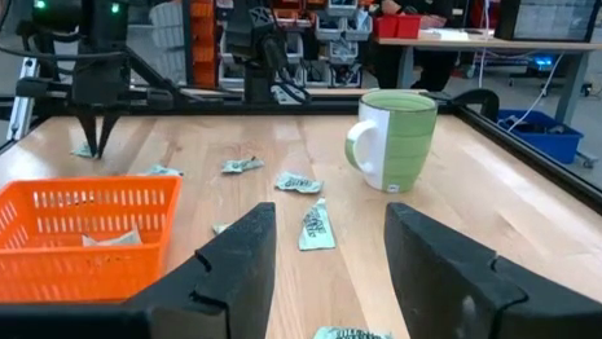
### With sorted(objs, key=lambda o: o.x), would the orange slotted plastic bin at column 17, row 255 appear before or after a detection at the image's centre column?
Before.

### When listing objects in order starting from the image's right edge, does the green-and-white mug come before or after the gripper?
Before.

